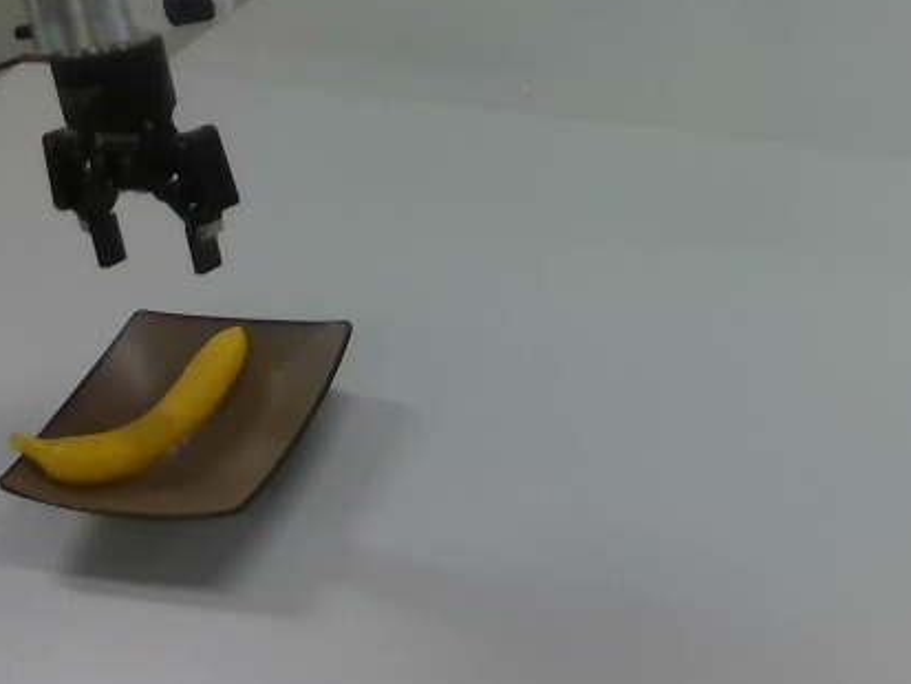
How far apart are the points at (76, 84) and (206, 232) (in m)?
0.131
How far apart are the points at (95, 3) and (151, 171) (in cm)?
12.2
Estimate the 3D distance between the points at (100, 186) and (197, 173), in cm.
9.2
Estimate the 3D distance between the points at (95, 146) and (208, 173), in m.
0.095
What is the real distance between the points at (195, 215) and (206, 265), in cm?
4.0
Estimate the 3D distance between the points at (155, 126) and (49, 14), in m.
0.100
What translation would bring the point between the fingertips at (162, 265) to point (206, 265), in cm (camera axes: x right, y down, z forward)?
4.1, -0.2, -3.1
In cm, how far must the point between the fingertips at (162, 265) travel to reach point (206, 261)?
5.3
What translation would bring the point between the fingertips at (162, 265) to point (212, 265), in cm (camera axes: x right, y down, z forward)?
4.5, -0.2, -3.0
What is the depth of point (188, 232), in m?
0.931
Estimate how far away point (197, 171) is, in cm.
90.6
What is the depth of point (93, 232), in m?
0.975
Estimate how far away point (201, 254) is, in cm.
93.9
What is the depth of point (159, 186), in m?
0.919
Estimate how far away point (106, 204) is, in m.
0.983
